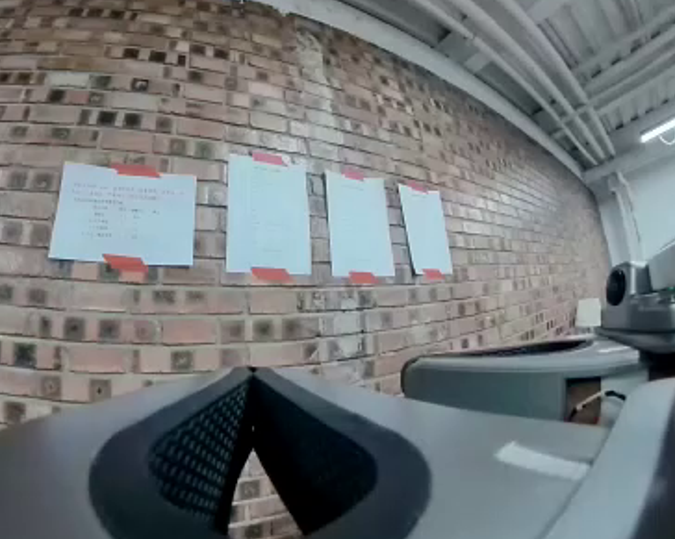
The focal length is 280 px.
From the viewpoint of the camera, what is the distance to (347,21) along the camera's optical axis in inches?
41.88

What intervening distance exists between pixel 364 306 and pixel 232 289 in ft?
1.204

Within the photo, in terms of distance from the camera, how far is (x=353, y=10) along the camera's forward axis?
1.119m

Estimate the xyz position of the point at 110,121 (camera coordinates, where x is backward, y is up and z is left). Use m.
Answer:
(-0.442, 0.342, 0.504)

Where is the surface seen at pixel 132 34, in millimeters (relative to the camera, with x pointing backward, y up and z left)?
(-481, 678, 538)

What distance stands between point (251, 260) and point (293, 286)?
0.122m

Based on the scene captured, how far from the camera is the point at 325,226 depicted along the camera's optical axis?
74.9cm

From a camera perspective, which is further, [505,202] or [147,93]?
[505,202]

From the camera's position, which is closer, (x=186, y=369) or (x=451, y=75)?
(x=186, y=369)

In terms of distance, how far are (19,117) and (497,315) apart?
1770 millimetres

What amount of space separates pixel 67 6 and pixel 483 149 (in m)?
1.987

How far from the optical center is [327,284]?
72.3 centimetres

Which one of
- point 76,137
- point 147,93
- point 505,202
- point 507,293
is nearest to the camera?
point 76,137

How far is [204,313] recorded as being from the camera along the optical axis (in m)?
0.533

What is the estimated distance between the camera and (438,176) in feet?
3.737

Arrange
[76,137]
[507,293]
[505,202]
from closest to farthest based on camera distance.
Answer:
1. [76,137]
2. [507,293]
3. [505,202]

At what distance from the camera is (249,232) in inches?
24.22

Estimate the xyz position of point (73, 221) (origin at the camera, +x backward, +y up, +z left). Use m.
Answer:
(-0.385, 0.085, 0.512)

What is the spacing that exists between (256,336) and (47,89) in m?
0.803

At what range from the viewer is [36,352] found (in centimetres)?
32.2

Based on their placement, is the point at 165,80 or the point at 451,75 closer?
the point at 165,80

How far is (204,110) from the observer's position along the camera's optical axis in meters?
0.589

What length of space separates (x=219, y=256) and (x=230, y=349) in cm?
20.3
